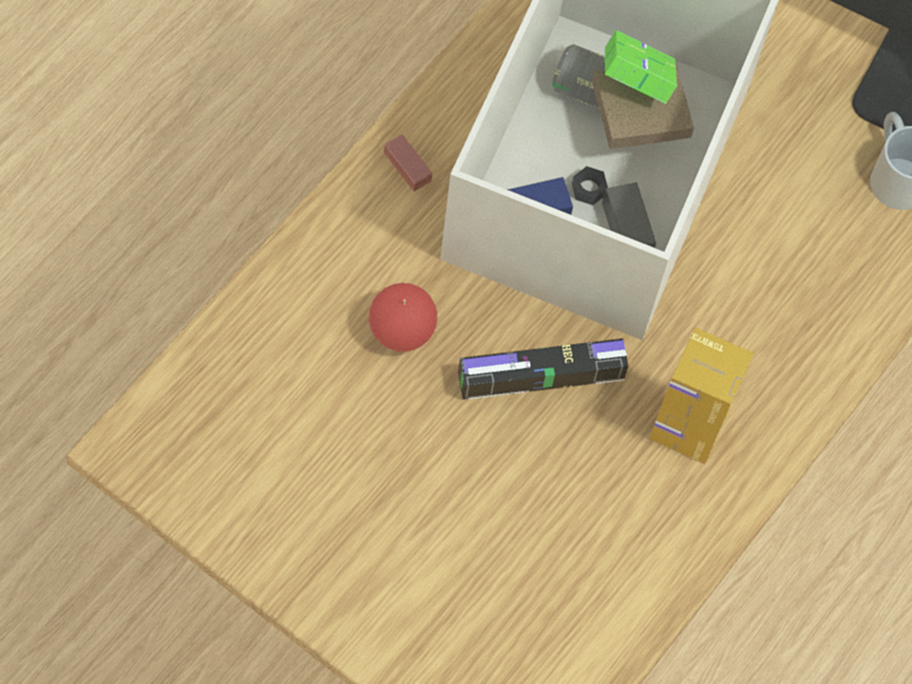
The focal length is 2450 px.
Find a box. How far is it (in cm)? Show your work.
Location: (640, 113)
Opposite edges: (600, 110), (685, 98)
Apparent size = √((685 − 600)² + (110 − 98)²) = 86 px
Physical size ≈ 10.5 cm
Depth = focal length × physical size ÷ apparent size = 2450 × 10.5 ÷ 86 = 299.1 cm
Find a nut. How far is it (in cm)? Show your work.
Location: (592, 177)
Opposite edges: (583, 201), (595, 168)
Apparent size = √((595 − 583)² + (201 − 168)²) = 35 px
Physical size ≈ 4.4 cm
Depth = focal length × physical size ÷ apparent size = 2450 × 4.4 ÷ 35 = 308.0 cm
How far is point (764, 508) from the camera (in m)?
2.829
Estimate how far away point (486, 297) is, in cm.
291.6
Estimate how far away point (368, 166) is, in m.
2.977
